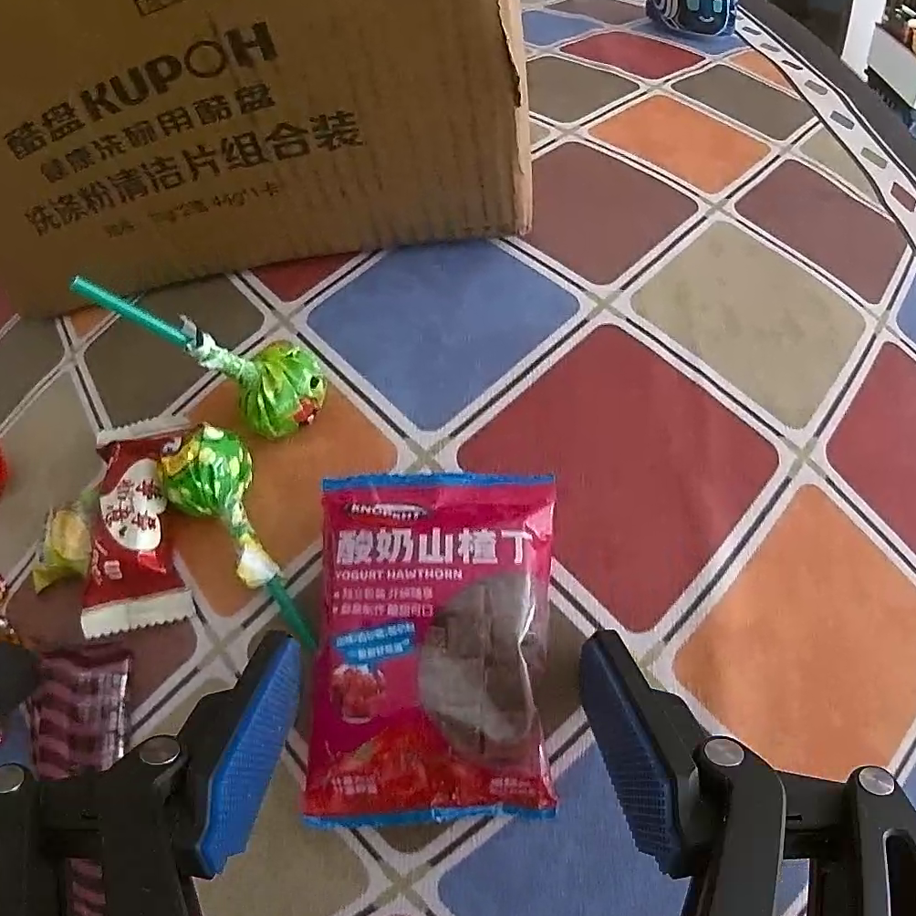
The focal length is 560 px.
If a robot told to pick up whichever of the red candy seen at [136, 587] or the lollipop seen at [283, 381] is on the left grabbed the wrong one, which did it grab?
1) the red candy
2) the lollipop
2
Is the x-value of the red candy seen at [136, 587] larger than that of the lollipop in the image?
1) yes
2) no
2
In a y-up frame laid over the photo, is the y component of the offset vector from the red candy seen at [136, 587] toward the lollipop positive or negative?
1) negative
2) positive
2
